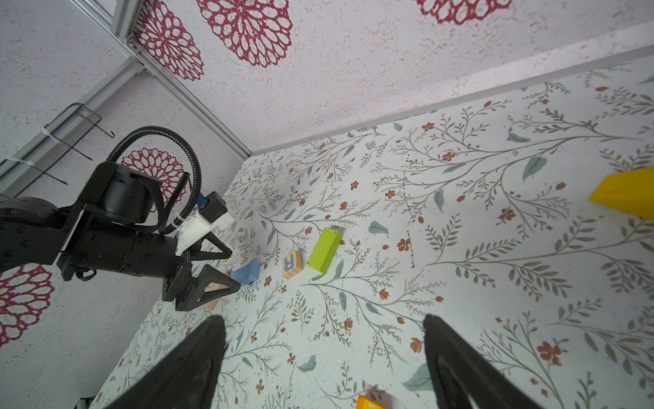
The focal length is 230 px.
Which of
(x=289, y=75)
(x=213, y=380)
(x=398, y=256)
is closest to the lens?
(x=213, y=380)

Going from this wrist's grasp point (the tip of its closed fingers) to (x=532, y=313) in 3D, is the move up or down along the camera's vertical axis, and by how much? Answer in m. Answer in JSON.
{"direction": "down", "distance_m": 0.036}

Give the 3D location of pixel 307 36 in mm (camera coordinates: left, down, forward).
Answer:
(32, -281, 422)

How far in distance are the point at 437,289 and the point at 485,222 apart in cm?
8.4

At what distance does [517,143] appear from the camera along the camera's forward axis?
0.27m

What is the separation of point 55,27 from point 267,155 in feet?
1.74

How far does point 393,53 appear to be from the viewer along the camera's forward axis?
1.272ft

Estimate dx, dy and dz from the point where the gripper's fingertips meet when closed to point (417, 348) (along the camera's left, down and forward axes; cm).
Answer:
(-8.9, 8.3, 12.3)

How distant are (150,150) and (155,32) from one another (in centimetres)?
28.2

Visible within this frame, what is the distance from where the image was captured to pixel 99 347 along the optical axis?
574 mm

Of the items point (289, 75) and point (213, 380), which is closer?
point (213, 380)

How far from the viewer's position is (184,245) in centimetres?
33.2

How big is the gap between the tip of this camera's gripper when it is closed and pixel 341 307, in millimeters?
207

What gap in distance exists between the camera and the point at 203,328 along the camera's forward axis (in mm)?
82

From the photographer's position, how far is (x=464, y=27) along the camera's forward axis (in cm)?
32.4

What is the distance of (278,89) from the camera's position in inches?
21.69

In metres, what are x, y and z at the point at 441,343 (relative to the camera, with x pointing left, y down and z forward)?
(-0.041, 0.047, 0.080)

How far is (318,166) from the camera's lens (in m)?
0.49

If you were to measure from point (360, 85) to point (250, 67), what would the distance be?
0.864 feet

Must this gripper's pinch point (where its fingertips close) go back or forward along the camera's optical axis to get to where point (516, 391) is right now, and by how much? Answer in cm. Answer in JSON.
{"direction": "back", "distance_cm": 3.6}

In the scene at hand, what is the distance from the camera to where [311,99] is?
0.54m

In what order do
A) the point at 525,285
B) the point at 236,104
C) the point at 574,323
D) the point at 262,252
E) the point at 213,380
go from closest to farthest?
the point at 213,380
the point at 574,323
the point at 525,285
the point at 262,252
the point at 236,104

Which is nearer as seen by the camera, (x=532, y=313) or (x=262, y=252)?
(x=532, y=313)

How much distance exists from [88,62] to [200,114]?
25.6cm

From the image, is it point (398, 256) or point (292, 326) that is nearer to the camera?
point (398, 256)

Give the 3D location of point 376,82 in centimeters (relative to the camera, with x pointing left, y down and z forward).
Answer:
(-10.0, -21.0, 44.1)

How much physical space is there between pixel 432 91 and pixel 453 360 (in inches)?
17.07
